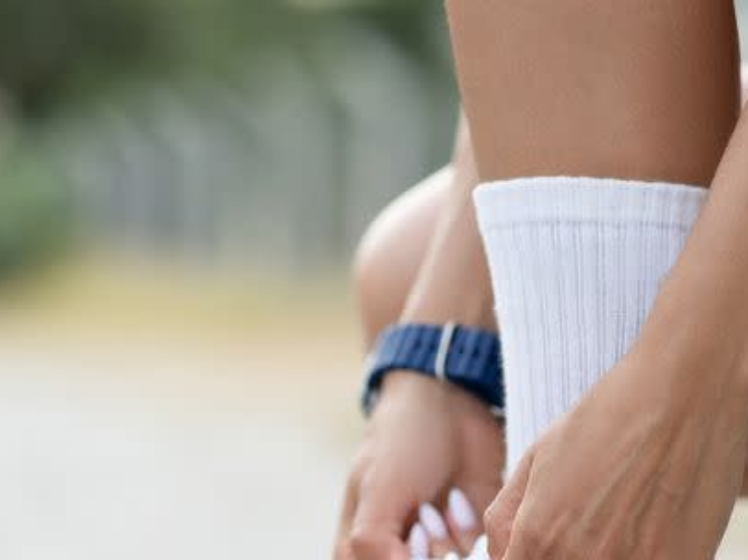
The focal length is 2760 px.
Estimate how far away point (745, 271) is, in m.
1.03
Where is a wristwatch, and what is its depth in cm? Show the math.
Location: (439, 360)
Opposite edges: (371, 356), (502, 363)
Apparent span = √((502 − 371)² + (363 − 356)²) = 131 px
Physical span ≈ 5.9 cm
Distance = focal length × physical span ÷ apparent span = 2760 × 5.9 ÷ 131 = 124.3 cm
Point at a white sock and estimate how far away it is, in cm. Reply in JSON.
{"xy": [581, 310], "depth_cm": 110.8}
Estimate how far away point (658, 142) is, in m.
1.09
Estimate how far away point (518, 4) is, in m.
1.09
